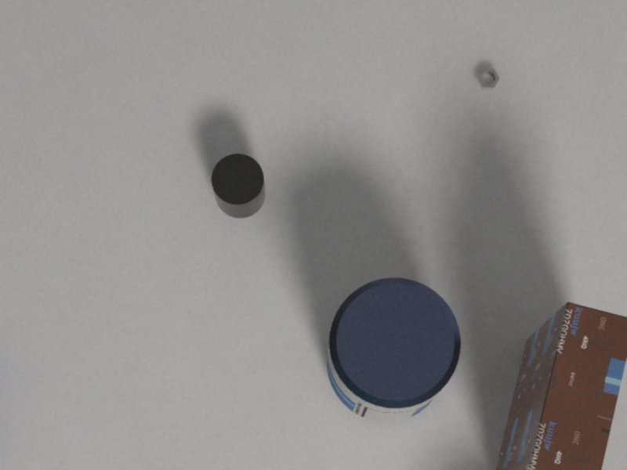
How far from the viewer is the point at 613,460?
988 millimetres

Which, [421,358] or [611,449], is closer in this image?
[421,358]

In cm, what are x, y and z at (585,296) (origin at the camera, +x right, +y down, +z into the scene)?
(17.2, 3.9, 100.8)

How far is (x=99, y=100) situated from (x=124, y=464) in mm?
234

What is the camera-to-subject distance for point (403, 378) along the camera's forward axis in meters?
0.887

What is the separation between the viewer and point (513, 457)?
0.906 metres

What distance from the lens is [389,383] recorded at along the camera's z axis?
2.909 ft

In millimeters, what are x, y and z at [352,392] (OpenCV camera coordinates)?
(22, 88, 890)

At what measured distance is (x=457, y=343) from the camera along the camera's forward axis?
0.893 m

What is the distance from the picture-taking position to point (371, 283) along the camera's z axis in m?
0.900

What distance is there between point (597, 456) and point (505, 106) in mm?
285

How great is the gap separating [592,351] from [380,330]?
0.122 meters

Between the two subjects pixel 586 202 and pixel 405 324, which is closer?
pixel 405 324

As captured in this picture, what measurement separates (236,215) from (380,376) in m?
0.175

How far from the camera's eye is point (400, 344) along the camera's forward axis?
2.923ft

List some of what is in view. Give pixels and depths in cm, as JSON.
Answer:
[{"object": "can", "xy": [392, 348], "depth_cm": 89.0}]

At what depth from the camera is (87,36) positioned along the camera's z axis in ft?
3.409

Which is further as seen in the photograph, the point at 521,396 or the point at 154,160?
the point at 154,160
